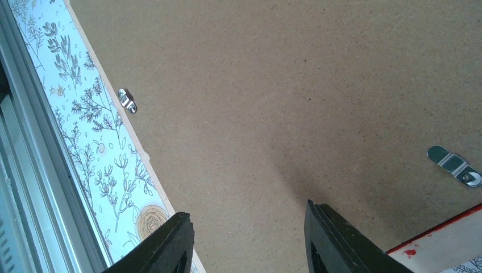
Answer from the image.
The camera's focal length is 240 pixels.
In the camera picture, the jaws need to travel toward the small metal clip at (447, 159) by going up.
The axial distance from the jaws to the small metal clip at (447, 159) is 26mm.
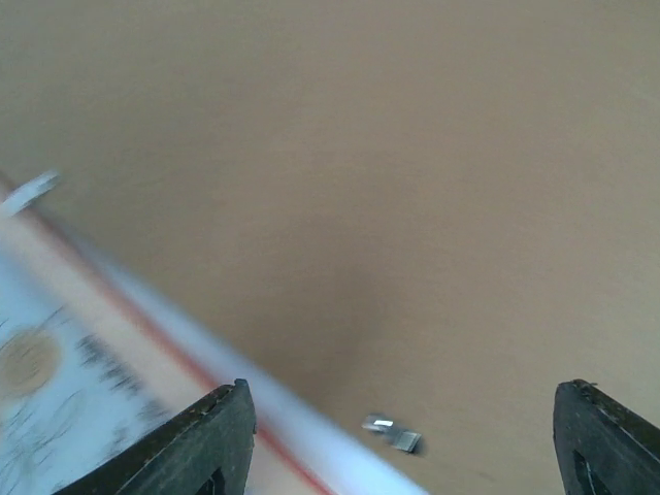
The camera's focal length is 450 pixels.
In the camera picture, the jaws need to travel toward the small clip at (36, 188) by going up.
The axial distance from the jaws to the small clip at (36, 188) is 120mm.
